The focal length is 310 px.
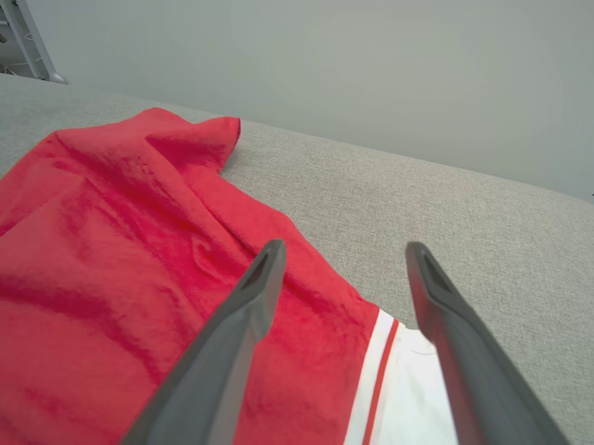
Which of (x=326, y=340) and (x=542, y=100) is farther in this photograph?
(x=542, y=100)

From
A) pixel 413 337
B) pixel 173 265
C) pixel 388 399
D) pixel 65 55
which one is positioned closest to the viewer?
pixel 388 399

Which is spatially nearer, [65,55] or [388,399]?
[388,399]

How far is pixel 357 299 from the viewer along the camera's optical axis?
7.17 inches

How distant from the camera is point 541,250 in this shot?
243 mm

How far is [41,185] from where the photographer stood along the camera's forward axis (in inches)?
8.55

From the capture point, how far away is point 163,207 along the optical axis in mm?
211

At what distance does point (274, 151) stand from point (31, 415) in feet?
0.857

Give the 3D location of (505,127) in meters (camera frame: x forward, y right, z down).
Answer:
(0.447, 0.332, -0.154)

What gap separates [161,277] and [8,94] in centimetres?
37.6

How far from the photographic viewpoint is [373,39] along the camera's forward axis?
1.445 feet

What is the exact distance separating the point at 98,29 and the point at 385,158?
0.621 m

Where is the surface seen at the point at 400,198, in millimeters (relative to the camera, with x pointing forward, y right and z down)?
(280, 98, -23)

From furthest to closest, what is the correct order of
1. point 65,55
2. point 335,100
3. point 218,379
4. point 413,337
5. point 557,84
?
point 65,55
point 335,100
point 557,84
point 413,337
point 218,379

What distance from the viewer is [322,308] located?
181 mm

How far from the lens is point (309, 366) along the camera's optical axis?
159 millimetres

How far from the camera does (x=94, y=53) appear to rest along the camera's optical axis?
2.134ft

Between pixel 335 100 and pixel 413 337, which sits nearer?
pixel 413 337

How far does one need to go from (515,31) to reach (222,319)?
1.666ft

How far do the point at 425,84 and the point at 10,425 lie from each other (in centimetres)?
54.7

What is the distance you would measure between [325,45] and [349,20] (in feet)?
0.172

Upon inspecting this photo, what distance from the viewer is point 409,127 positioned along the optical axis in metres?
0.504

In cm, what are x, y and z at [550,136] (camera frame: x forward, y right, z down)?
(43.0, 40.0, -13.7)
